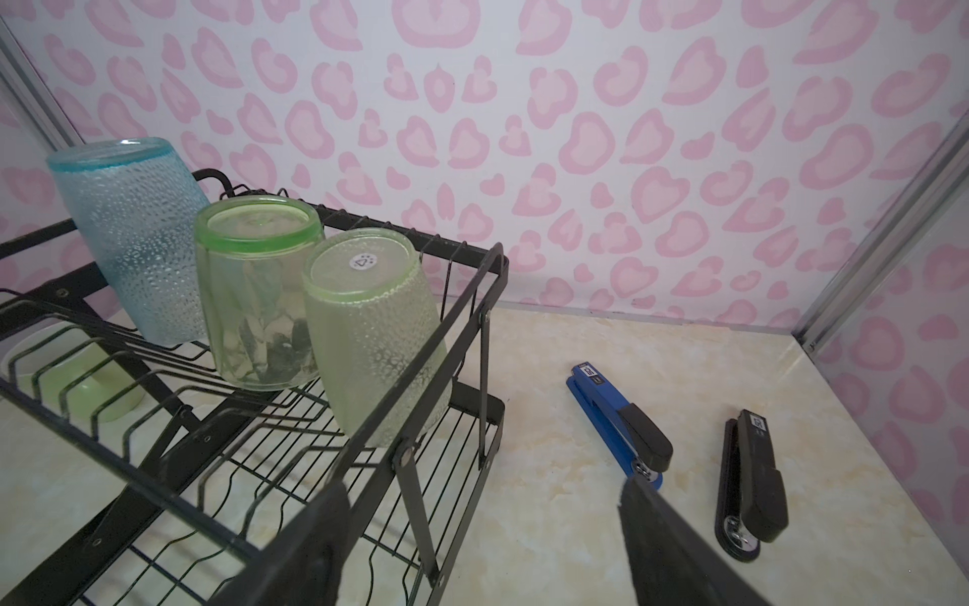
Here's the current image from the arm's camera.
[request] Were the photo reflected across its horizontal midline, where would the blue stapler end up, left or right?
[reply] right
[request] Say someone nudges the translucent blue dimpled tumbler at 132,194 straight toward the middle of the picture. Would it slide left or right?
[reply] right
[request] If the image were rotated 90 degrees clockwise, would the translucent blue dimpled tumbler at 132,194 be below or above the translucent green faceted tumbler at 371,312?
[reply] above
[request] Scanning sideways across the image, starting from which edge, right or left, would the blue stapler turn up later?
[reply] left
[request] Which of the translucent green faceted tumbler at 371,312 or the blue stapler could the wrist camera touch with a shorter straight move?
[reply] the translucent green faceted tumbler
